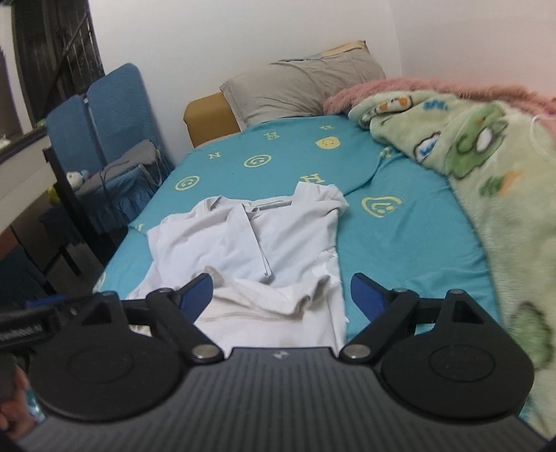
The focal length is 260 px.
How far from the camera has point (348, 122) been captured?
82.3 centimetres

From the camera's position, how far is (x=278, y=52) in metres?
1.035

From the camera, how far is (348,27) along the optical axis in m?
0.968

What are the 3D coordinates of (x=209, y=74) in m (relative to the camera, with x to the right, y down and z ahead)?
(-0.359, -0.688, 1.085)

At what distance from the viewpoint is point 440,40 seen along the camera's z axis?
67.7 cm

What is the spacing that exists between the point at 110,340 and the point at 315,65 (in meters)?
1.122

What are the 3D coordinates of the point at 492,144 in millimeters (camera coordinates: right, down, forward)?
(337, -116, 304)

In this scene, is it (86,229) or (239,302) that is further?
(86,229)

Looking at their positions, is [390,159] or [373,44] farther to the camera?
[373,44]

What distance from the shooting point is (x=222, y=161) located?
765 millimetres

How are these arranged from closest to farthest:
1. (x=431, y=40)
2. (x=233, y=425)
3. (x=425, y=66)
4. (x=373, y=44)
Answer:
(x=233, y=425)
(x=431, y=40)
(x=425, y=66)
(x=373, y=44)

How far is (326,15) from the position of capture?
0.937 metres

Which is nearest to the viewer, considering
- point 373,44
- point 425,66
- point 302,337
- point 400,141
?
point 302,337

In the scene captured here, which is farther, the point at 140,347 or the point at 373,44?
the point at 373,44

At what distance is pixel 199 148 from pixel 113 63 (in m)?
0.834

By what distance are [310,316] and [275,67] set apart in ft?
3.364

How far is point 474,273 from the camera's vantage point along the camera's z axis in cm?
25.0

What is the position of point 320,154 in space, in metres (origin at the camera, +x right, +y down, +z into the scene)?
(0.096, -0.158, 0.644)

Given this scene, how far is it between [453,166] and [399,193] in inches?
4.58

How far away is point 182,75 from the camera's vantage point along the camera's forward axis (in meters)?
1.080

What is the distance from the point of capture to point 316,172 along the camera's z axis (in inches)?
22.43

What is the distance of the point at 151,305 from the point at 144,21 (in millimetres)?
1479

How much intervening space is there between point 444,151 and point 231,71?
40.56 inches
